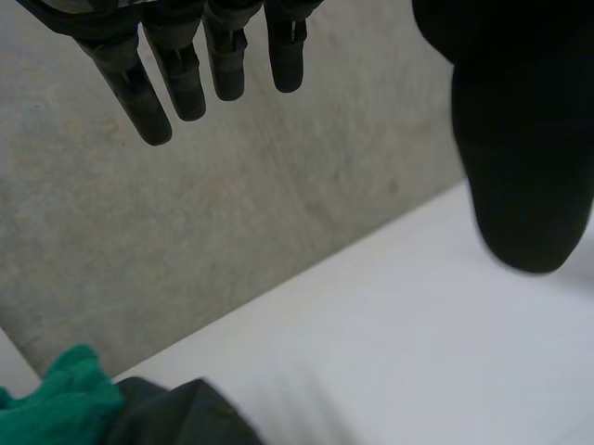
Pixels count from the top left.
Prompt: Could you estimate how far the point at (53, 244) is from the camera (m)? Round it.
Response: The camera is 0.63 meters from the point at (53, 244).

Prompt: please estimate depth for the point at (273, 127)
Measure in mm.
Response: Roughly 714 millimeters.

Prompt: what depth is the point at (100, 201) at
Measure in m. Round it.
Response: It's about 0.64 meters away.

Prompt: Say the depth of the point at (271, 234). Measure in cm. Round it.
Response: Looks like 74 centimeters.

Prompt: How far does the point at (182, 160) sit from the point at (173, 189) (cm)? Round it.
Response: It's about 6 centimeters.

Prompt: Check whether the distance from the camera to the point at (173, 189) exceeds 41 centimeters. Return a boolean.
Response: true

